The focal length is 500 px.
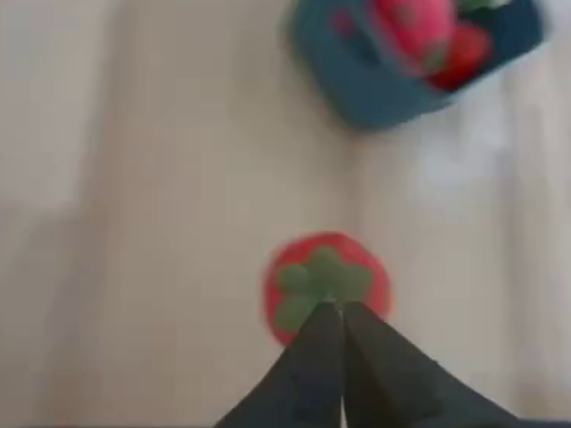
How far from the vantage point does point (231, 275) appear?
21.9 centimetres

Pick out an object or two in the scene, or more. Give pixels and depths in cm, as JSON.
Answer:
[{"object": "green leafy cap", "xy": [326, 283], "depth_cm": 14.1}, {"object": "tupperware", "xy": [412, 49], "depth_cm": 26.0}]

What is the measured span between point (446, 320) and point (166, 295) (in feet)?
0.519

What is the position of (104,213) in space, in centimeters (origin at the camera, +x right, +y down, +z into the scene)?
(-7.2, 0.0, 20.0)

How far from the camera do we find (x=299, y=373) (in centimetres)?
7.1

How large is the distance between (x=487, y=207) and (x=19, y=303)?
0.889 ft

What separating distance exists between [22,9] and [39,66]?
2.6 centimetres

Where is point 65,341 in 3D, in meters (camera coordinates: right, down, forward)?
(-0.080, 0.046, 0.179)

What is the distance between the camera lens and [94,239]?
0.195 metres

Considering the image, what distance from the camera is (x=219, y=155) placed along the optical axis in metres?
0.234

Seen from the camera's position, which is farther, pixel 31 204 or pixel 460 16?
pixel 460 16

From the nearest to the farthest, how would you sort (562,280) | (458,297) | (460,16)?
(458,297), (460,16), (562,280)

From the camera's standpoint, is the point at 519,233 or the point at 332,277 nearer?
the point at 332,277

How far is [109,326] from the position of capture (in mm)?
188

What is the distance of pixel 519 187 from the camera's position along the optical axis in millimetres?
345

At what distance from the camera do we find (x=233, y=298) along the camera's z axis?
21.6cm

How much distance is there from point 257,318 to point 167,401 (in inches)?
2.02

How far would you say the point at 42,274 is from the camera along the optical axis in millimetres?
183
